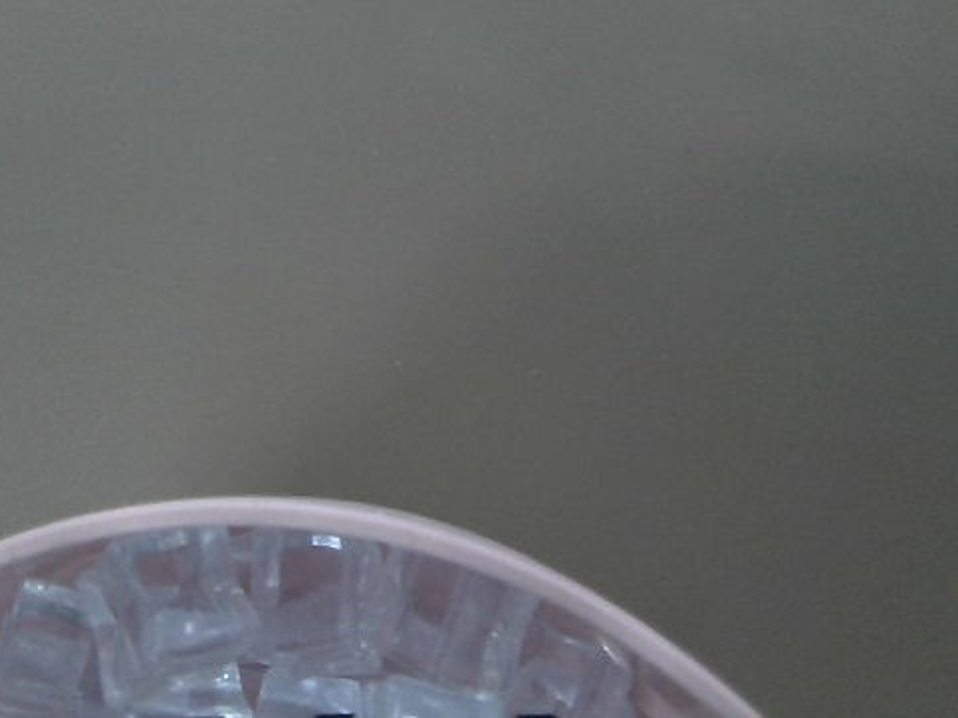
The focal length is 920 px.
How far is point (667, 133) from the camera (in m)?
0.218
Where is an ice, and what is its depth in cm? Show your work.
Location: (407, 711)
Opposite edges: (365, 709), (504, 709)
Span in pixels = 504 - 365 = 139 px
True span ≈ 2.6 cm
Distance = focal length · true span / span in pixels = 920 · 2.6 / 139 = 17.2 cm
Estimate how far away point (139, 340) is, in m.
0.232
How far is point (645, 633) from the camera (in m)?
0.209
